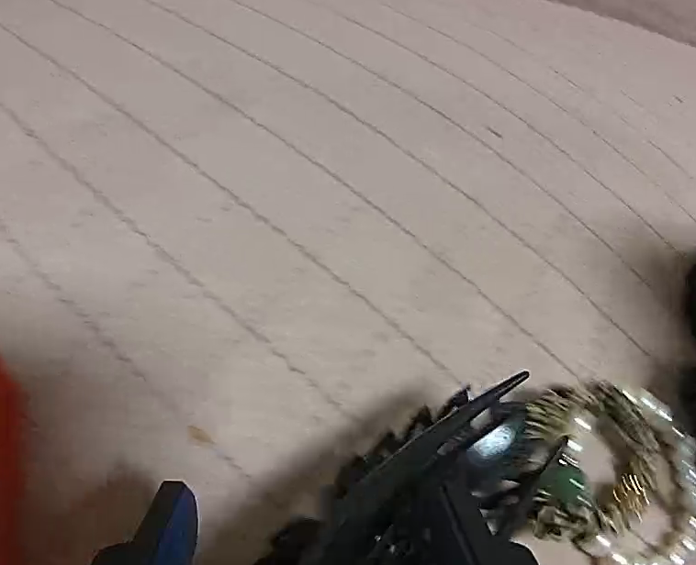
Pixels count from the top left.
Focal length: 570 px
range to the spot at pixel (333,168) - 0.21 m
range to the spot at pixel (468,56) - 0.28 m
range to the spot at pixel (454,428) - 0.12 m
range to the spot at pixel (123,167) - 0.19 m
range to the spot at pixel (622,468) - 0.16 m
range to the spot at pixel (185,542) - 0.10 m
